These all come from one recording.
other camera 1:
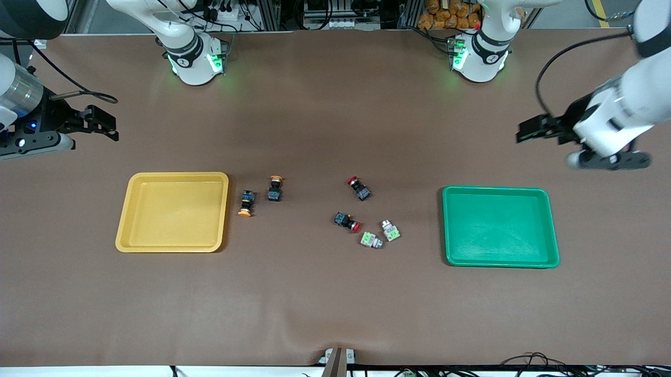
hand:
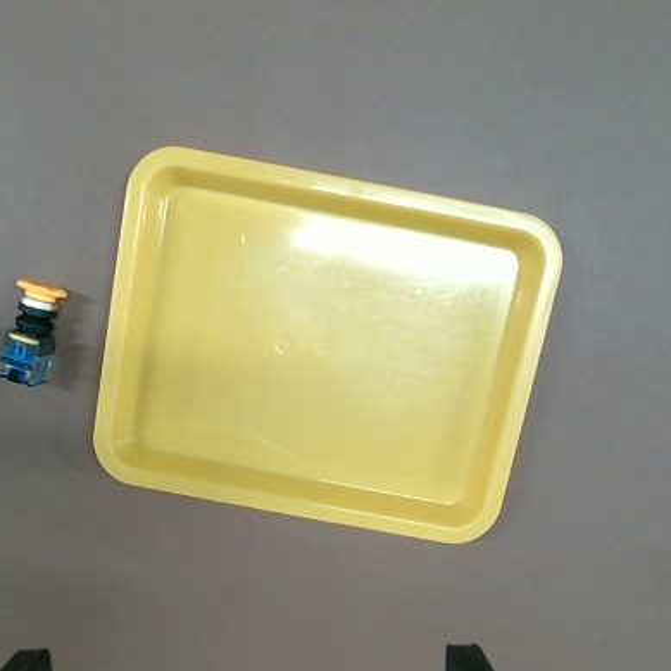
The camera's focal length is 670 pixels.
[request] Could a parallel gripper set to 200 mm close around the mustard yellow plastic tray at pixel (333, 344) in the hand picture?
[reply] No
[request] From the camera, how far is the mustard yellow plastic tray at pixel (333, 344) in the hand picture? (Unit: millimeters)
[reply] About 541 mm
